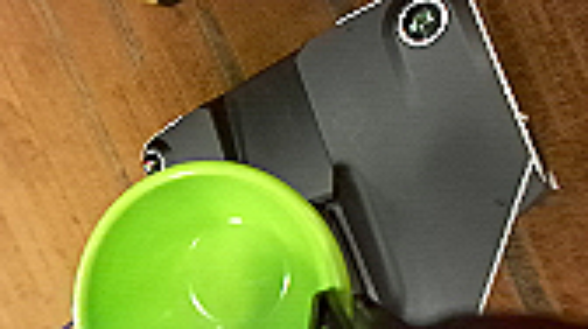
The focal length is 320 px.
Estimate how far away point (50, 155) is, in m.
1.332
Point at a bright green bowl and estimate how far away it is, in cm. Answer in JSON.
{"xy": [211, 257], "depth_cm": 16.5}
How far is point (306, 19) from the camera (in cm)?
71.6
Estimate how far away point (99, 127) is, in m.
1.145
